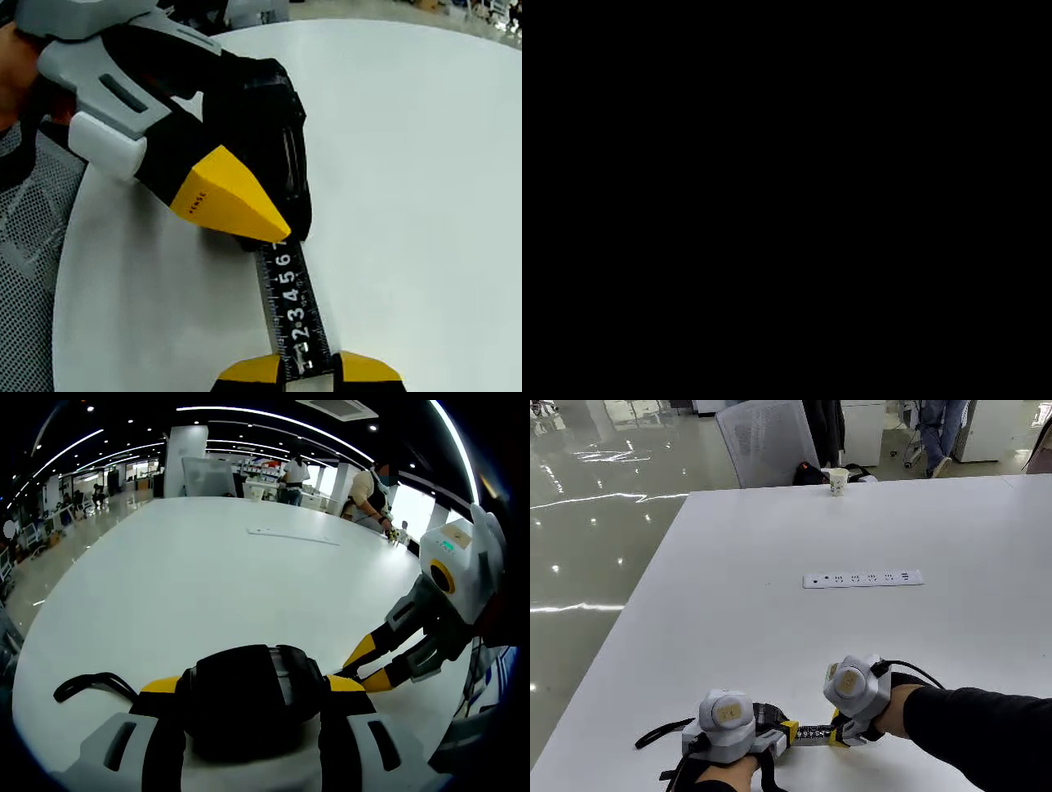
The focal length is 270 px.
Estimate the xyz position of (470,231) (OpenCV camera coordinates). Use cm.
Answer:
(14.0, 2.2, 14.0)

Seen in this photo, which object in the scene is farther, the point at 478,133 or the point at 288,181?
the point at 478,133

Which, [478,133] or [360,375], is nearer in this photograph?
[360,375]

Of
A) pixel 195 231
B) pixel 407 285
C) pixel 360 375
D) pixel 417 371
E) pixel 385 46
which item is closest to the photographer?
pixel 360 375

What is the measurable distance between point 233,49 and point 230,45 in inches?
1.03

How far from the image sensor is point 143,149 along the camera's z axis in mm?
99

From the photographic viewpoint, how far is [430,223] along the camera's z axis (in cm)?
14.9

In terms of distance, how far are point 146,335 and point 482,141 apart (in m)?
0.31

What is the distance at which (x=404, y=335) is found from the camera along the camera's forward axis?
11.4 centimetres

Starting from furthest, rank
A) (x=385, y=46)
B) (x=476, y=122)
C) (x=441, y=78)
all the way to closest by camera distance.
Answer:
1. (x=385, y=46)
2. (x=441, y=78)
3. (x=476, y=122)

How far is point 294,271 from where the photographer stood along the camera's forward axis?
0.405ft

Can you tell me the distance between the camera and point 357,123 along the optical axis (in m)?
0.21

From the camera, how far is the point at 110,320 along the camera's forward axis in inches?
5.82

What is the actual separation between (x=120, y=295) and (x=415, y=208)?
0.21 metres

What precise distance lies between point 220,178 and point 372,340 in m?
0.11

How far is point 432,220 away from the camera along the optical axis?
0.15 m

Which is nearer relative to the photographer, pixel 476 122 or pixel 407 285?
pixel 407 285

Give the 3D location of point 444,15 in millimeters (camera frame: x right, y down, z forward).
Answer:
(2443, -2755, 2571)

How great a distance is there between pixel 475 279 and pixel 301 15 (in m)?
3.33

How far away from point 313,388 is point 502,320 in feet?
0.41

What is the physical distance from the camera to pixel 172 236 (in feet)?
0.58

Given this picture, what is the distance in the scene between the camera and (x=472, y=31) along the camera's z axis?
2.25 metres

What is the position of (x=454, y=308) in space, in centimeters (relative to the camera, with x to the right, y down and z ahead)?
(11.0, 6.4, 11.5)
